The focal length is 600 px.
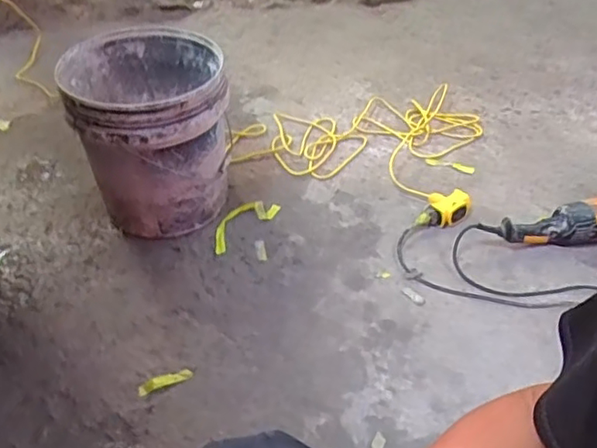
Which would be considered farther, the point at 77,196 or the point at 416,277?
the point at 77,196

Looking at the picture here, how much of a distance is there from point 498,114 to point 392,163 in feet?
1.31

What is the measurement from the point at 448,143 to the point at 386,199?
10.63 inches

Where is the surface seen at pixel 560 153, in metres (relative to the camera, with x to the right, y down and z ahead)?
(0.629, -0.171, 1.403)

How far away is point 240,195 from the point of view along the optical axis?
1296mm

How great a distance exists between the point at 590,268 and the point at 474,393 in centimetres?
38.2

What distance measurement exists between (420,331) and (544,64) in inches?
41.39

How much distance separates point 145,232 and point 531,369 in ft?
2.49

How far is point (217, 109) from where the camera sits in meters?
1.08

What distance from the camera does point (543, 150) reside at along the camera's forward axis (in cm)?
140.3

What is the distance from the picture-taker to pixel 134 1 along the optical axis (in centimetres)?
179.0

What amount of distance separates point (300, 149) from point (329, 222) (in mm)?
251

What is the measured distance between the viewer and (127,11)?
1.80 m

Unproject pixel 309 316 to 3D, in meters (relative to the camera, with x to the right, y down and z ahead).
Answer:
(0.020, 0.166, 1.072)

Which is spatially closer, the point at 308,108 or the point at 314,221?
the point at 314,221

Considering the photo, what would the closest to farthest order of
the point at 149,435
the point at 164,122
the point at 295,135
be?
the point at 149,435 < the point at 164,122 < the point at 295,135

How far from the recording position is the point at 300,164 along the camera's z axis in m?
1.37

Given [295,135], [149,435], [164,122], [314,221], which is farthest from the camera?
[295,135]

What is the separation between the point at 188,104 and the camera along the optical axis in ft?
3.31

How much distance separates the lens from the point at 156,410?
938 mm

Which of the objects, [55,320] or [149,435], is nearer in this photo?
[149,435]

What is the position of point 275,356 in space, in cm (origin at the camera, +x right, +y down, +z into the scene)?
(-3.9, 22.2, 101.3)

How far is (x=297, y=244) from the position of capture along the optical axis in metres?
1.20
